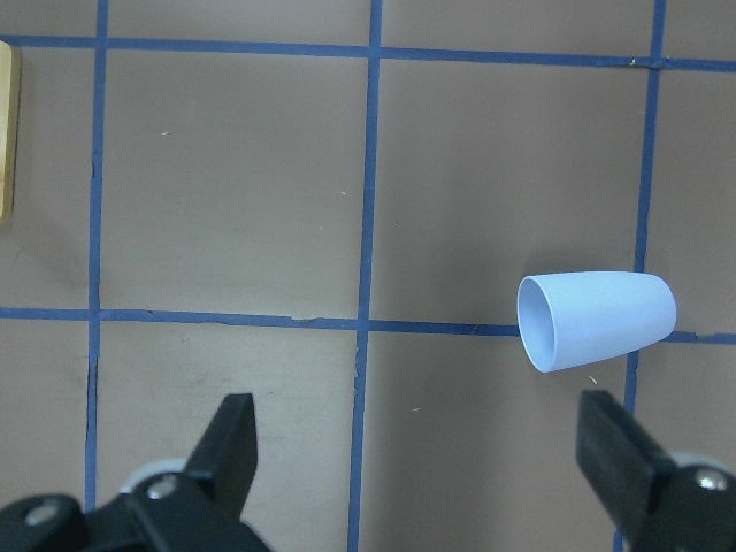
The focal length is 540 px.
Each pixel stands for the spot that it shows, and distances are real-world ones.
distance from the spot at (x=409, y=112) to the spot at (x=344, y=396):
0.254 metres
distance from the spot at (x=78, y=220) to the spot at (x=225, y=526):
0.465 metres
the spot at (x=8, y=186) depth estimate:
0.466 metres
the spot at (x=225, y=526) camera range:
0.082 metres
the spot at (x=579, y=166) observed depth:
0.464 metres
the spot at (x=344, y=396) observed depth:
0.475 metres
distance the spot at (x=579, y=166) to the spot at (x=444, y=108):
0.126 metres
